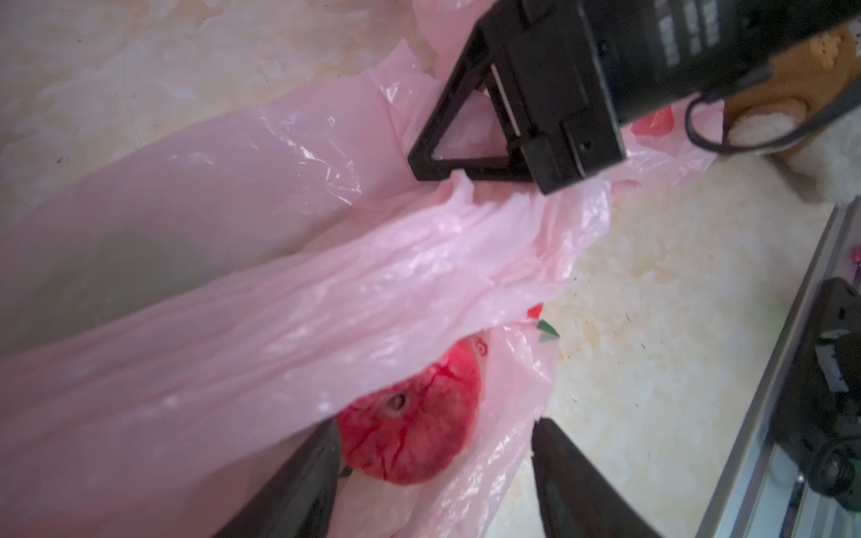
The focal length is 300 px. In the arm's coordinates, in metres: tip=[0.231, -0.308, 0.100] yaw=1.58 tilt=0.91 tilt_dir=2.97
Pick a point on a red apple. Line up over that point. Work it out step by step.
Red apple: pixel (409, 428)
Spot straight below the gripper: (415, 430)
Error right in the picture ≈ -0.002 m
Error up in the picture ≈ 0.001 m
Picture right, in the arm's axes = (cos(yaw), sin(yaw)) = (cos(1.58), sin(1.58)) = (-0.009, 1.000)
Picture up, in the arm's axes = (-sin(yaw), cos(yaw)) = (-1.000, -0.009)
Move = error right × picture right + error up × picture up = -0.002 × (-0.009, 1.000) + 0.001 × (-1.000, -0.009) = (-0.001, -0.002) m
Goal = tip + move = (0.231, -0.308) + (-0.001, -0.002) = (0.230, -0.310) m
Distance to move = √((-0.001)² + (-0.002)²) = 0.002 m
Lined up before the move (within 0.02 m)? 0.002 < 0.02, so yes
